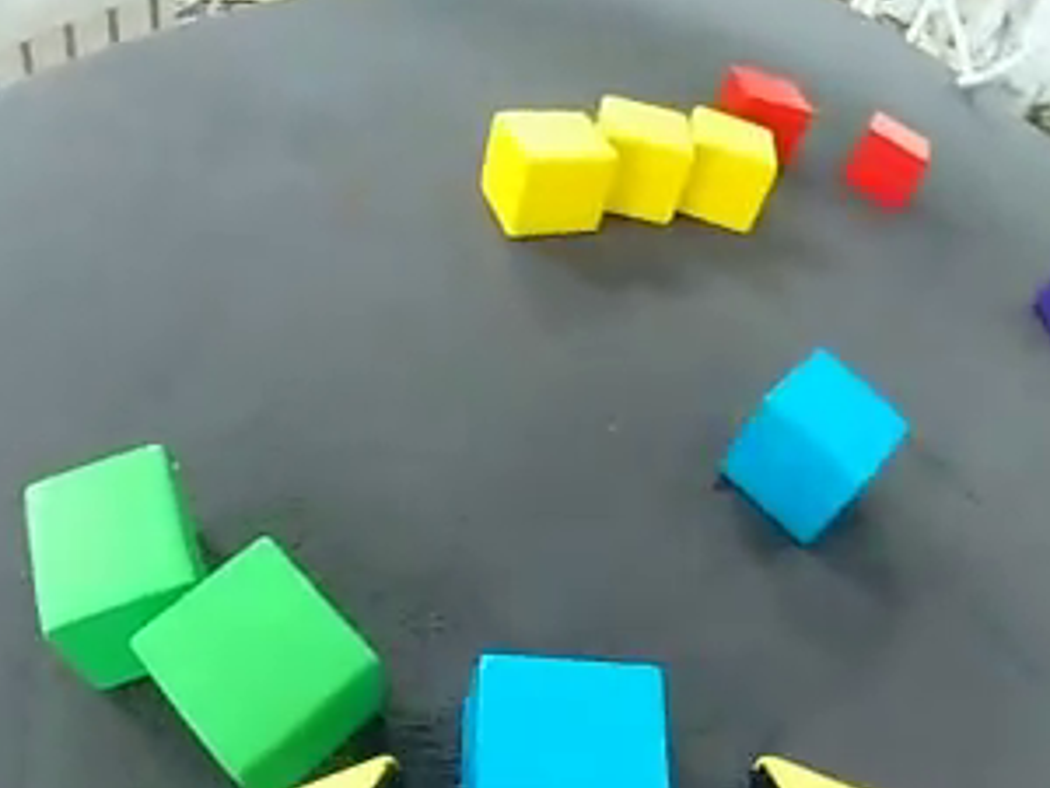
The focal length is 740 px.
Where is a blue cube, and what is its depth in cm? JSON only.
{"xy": [827, 432], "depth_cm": 16.3}
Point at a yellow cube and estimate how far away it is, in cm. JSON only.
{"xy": [547, 180], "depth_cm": 20.3}
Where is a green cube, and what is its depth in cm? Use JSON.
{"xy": [267, 670], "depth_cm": 10.3}
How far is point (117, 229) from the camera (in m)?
0.181
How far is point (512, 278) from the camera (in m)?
0.208
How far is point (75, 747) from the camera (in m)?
0.110
